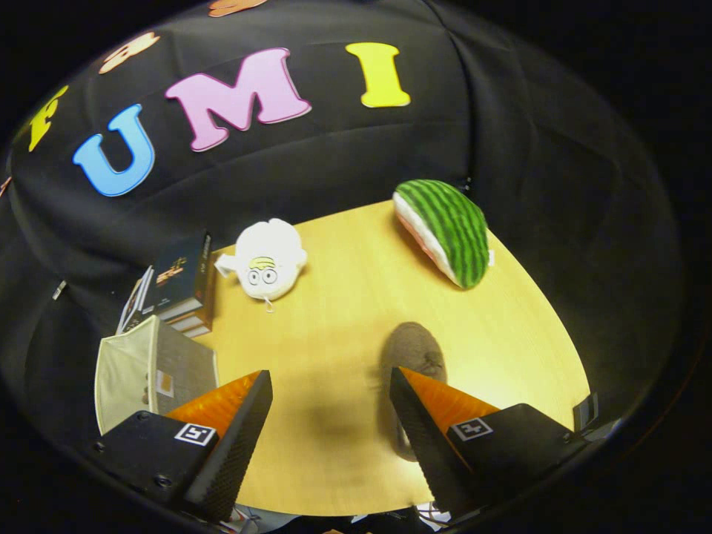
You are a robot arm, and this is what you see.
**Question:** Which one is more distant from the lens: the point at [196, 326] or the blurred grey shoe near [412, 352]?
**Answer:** The point at [196, 326] sits farther back.

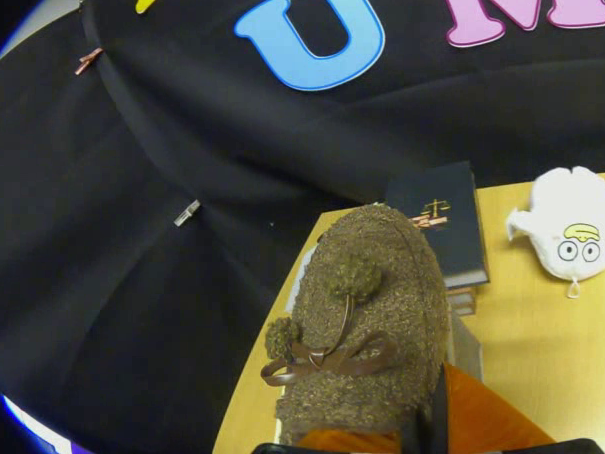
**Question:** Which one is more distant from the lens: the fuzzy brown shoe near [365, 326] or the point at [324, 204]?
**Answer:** The point at [324, 204] sits farther back.

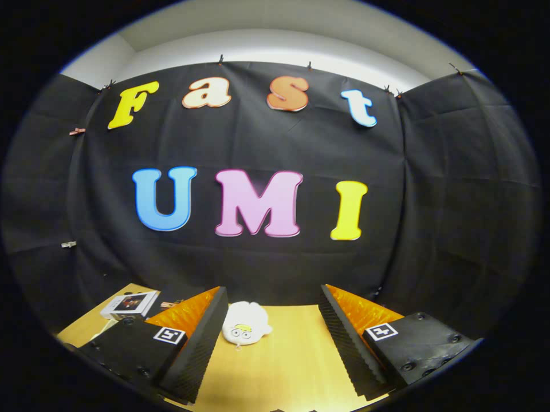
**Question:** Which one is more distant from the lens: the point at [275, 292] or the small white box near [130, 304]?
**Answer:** The point at [275, 292] sits farther back.

